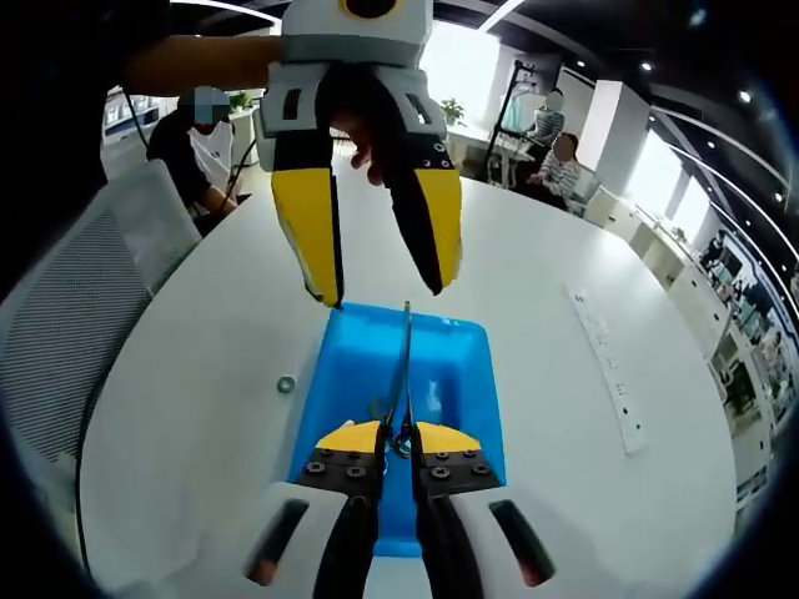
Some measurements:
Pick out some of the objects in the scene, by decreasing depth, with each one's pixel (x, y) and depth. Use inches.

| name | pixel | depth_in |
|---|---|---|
| green potted plant | [452, 110] | 92.2 |
| white cabinet | [244, 136] | 85.9 |
| gray mesh chair | [587, 185] | 66.9 |
| blue plastic tray | [451, 373] | 8.9 |
| metal hex nut | [286, 383] | 7.7 |

